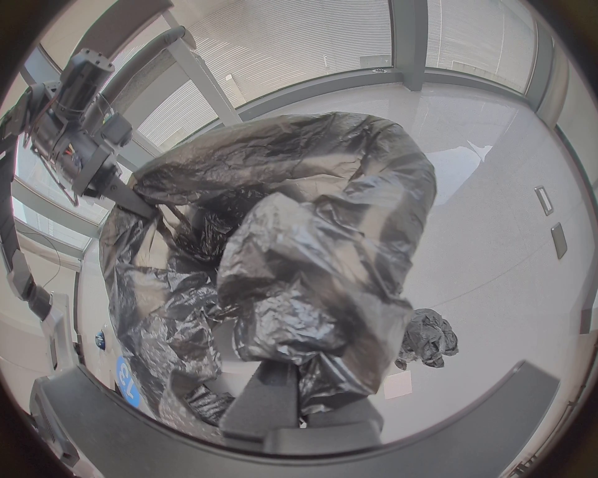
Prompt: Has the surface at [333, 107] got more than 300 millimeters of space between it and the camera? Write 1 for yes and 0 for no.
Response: 1

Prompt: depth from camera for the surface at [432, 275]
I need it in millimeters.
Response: approximately 267 millimeters

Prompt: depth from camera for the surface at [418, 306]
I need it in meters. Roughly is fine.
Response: approximately 0.26 meters

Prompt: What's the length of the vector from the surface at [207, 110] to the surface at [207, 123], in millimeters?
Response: approximately 70 millimeters

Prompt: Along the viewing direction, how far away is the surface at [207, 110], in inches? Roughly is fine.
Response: approximately 24 inches

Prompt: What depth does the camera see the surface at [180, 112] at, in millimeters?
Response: approximately 567 millimeters

